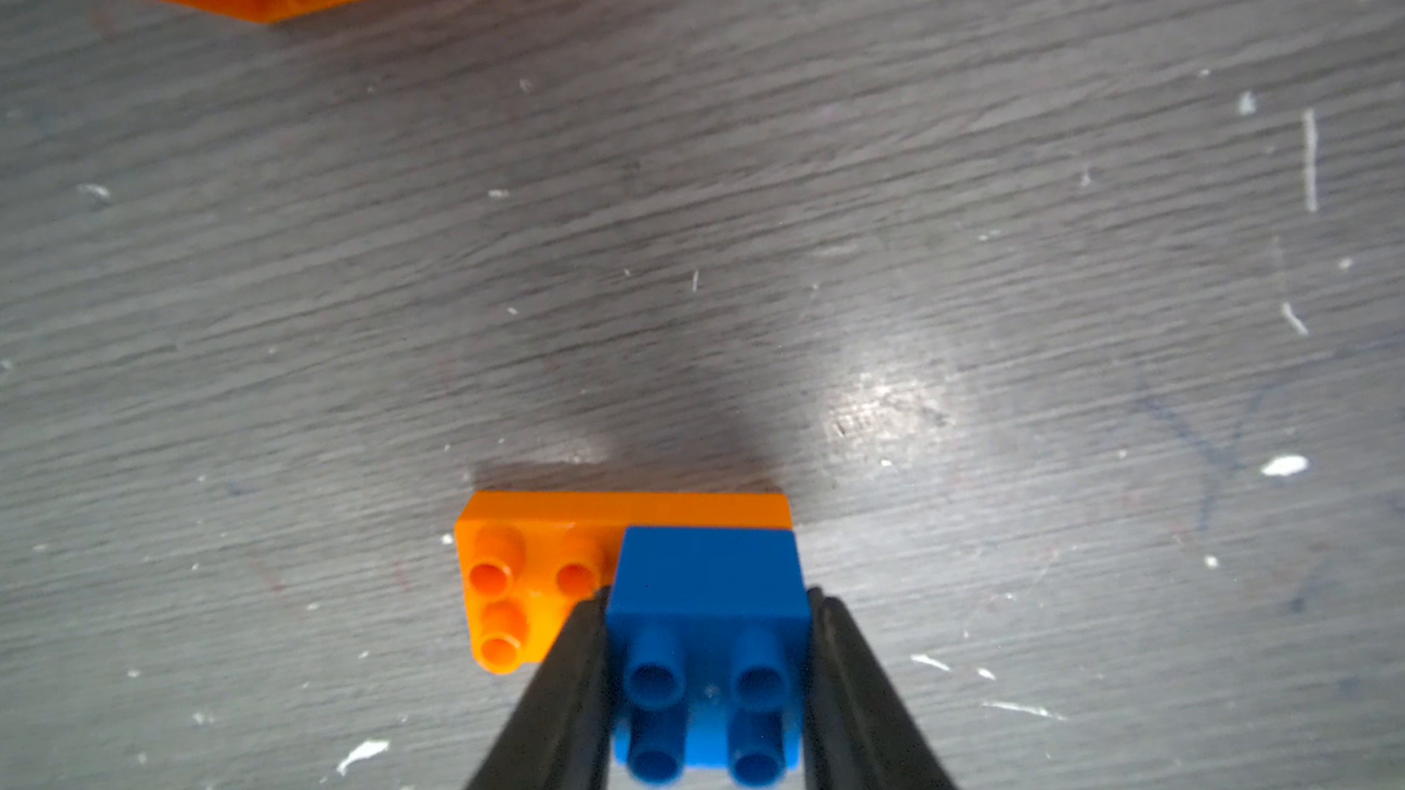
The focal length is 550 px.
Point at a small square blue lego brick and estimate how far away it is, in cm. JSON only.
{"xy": [707, 604], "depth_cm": 7.5}
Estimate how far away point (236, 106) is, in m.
0.085
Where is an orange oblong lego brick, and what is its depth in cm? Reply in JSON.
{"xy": [539, 543], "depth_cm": 9.4}
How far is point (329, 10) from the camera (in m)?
0.081
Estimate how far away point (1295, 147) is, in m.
0.087
